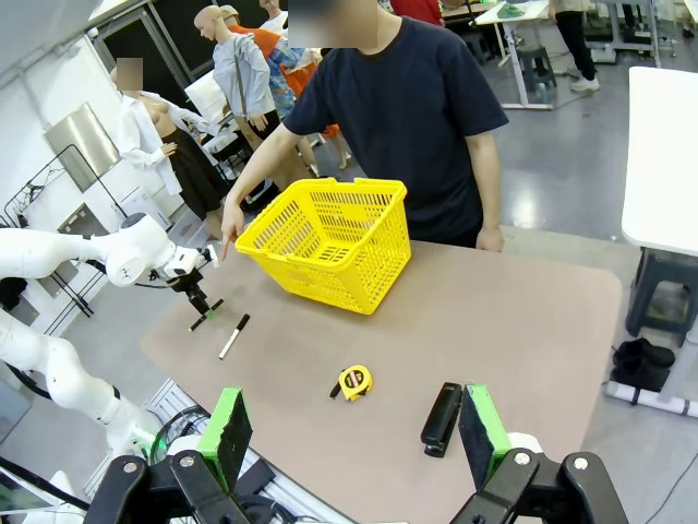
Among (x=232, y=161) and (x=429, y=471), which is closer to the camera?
(x=429, y=471)

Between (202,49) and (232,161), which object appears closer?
(232,161)

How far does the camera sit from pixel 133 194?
3.826 meters

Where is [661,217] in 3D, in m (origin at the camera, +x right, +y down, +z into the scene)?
(0.709, -0.122, 0.693)

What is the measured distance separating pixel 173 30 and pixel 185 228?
7.638ft

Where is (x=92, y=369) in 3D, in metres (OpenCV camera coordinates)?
(-2.201, 0.838, 2.805)

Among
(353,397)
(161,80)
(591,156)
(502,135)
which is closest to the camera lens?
(353,397)

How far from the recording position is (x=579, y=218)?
2.016m

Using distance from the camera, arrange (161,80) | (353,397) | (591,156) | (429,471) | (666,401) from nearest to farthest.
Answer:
1. (429,471)
2. (353,397)
3. (666,401)
4. (591,156)
5. (161,80)

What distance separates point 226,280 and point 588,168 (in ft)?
7.812

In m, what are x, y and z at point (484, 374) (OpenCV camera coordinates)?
(0.230, 0.176, 0.630)

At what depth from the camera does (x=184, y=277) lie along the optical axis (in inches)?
36.27

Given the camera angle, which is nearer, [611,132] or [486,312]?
[486,312]

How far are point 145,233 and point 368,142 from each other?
23.15 inches

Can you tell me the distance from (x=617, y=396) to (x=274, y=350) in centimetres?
130.9

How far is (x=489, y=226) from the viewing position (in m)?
0.983

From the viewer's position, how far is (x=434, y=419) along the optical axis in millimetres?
568

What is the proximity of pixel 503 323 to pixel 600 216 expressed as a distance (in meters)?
1.785

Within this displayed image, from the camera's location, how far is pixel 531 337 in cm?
64.1

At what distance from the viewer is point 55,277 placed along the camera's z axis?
3349 mm

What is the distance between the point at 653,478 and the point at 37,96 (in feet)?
17.078

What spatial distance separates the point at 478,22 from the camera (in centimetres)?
256.3

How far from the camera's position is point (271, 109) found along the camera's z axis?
6.932ft
